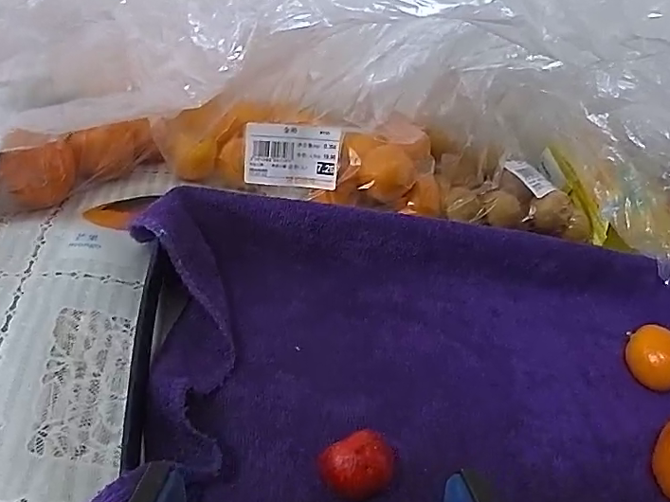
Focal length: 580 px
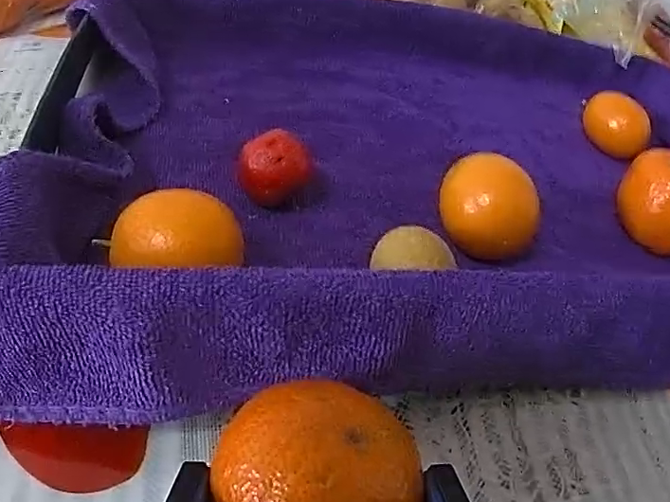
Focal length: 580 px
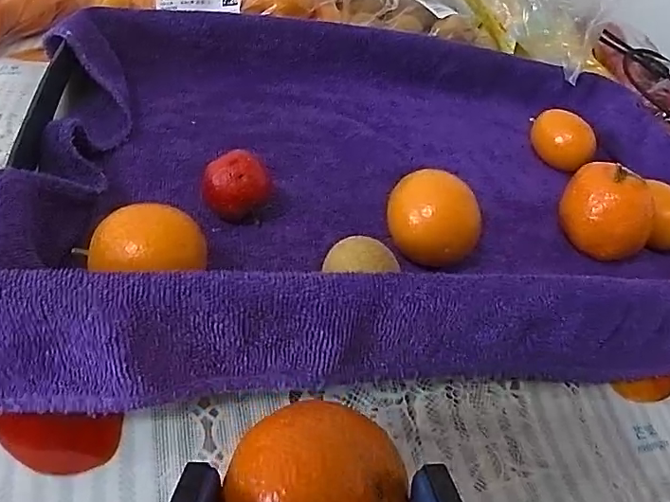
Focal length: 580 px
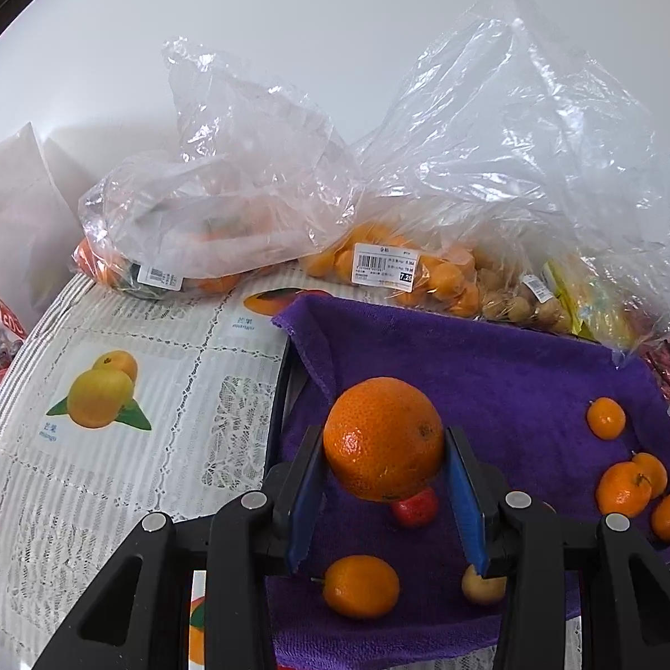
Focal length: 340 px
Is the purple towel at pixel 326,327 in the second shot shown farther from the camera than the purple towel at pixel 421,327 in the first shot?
No
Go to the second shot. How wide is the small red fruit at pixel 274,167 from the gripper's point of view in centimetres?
2.4
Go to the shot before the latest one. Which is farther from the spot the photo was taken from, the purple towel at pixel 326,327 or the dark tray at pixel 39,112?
dark tray
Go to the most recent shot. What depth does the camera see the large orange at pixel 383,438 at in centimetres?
9.8
